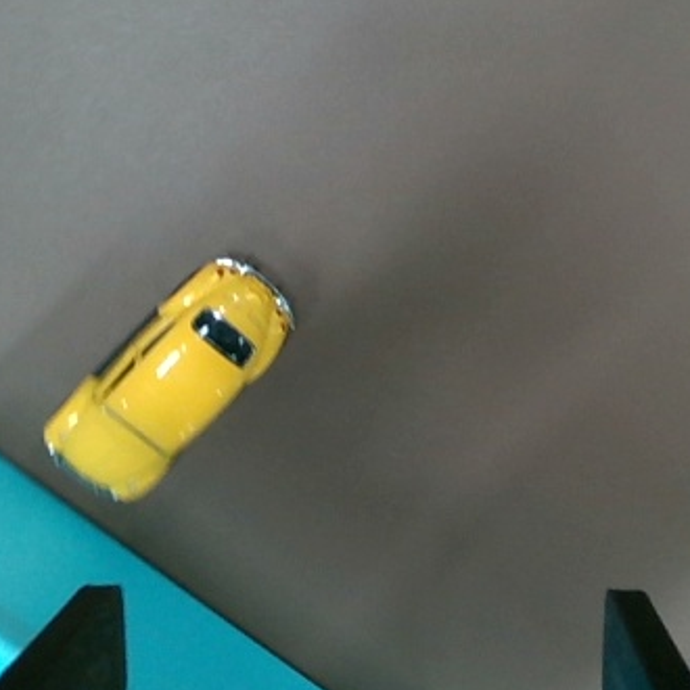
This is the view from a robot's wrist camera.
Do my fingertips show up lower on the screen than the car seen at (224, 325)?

yes

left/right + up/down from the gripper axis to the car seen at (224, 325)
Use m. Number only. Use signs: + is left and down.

[0.057, -0.042]

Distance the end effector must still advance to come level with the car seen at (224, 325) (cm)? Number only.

12.1

